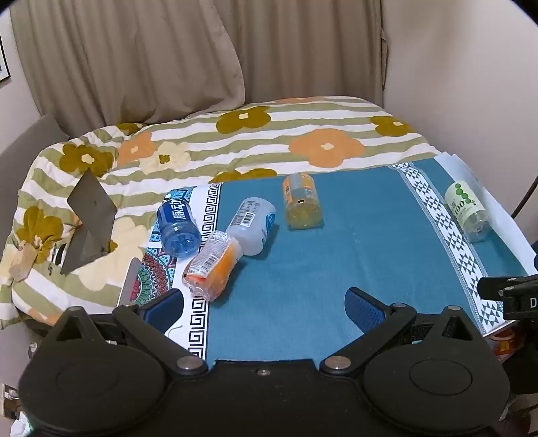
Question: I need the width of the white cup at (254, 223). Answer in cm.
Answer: 5.9 centimetres

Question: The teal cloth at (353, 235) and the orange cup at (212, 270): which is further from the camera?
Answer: The teal cloth

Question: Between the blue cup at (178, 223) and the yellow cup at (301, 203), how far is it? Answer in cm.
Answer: 19.1 centimetres

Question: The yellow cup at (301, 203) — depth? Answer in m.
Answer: 0.378 metres

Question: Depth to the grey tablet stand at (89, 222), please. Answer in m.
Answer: 0.618 metres

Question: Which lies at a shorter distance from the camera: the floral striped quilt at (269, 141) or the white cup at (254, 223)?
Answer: The white cup

